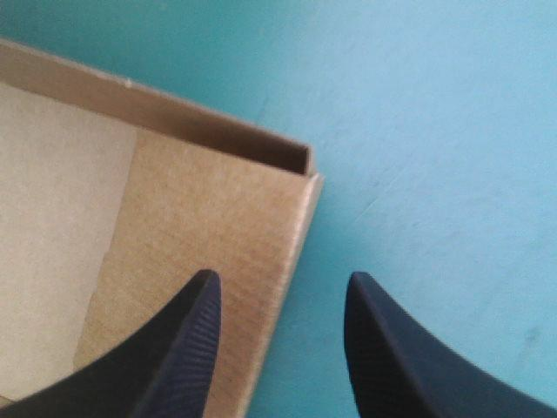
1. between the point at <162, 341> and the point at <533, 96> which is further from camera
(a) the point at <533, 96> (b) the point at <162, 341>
a
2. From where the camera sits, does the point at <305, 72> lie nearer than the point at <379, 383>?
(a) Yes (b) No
b
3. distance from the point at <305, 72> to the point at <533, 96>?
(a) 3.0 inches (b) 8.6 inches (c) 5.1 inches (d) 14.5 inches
c
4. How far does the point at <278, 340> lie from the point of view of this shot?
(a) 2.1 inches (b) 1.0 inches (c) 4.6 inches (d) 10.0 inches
d
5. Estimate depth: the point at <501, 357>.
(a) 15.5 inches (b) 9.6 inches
b
